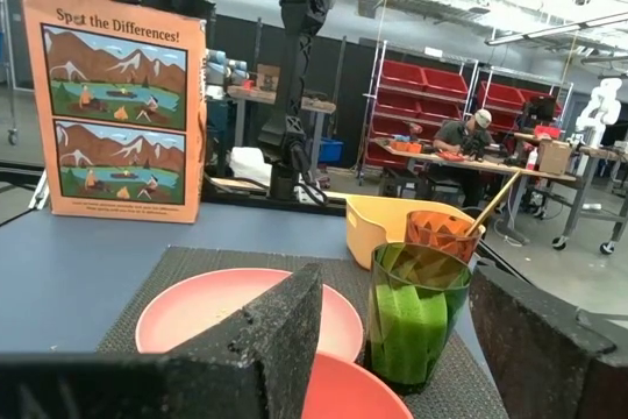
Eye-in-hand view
the dark placemat at (461, 395) side relative to gripper (left/right)	right
forward reach from the fingertips to the dark placemat at (461, 395)	0.160 meters
